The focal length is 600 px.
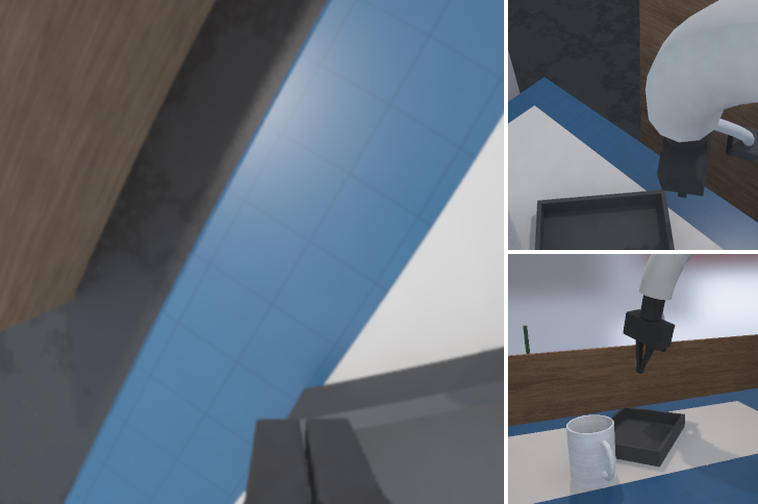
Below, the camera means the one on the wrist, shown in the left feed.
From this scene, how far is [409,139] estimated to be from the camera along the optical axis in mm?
209

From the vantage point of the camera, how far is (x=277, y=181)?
22.6 cm

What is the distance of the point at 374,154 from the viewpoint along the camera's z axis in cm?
21.4

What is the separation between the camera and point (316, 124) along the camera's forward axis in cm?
21.8

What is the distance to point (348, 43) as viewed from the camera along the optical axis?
209mm

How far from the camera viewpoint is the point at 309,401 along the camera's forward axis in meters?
0.220

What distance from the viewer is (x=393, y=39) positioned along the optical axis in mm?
204

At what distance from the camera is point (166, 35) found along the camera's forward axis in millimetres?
763

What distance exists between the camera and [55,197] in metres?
0.748
